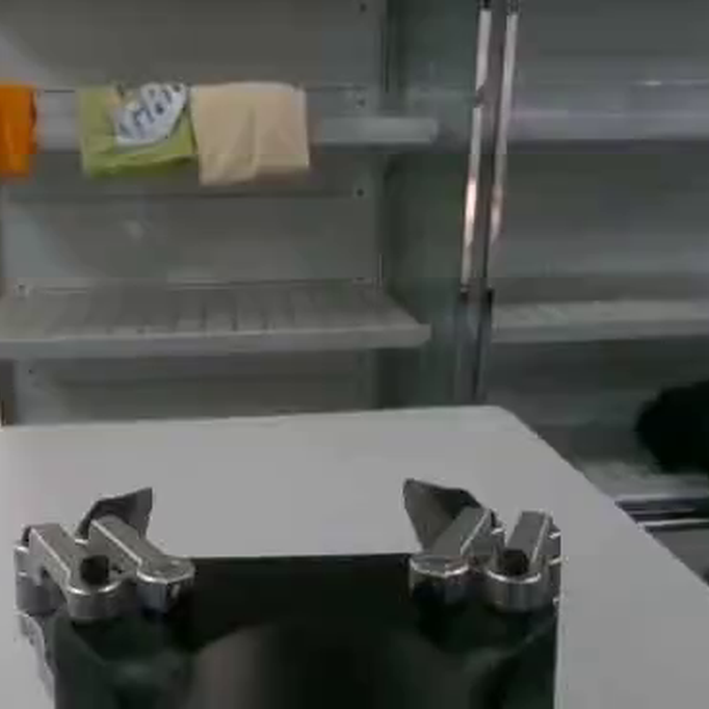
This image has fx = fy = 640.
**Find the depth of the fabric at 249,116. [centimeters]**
The range from the camera to the fabric at 249,116 is 105.9cm.

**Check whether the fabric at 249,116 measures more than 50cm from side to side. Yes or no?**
no

